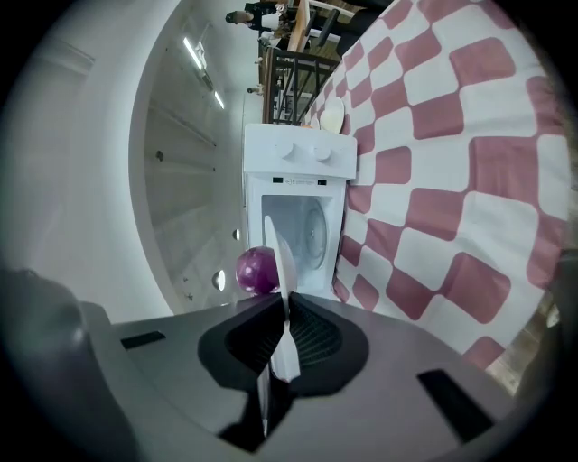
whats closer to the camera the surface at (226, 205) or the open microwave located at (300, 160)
open microwave located at (300, 160)
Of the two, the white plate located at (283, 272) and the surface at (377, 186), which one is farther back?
surface at (377, 186)
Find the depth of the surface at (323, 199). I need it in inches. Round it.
15
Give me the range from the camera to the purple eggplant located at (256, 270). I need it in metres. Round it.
0.11
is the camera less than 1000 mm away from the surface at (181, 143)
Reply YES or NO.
NO.
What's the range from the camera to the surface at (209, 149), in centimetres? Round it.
361
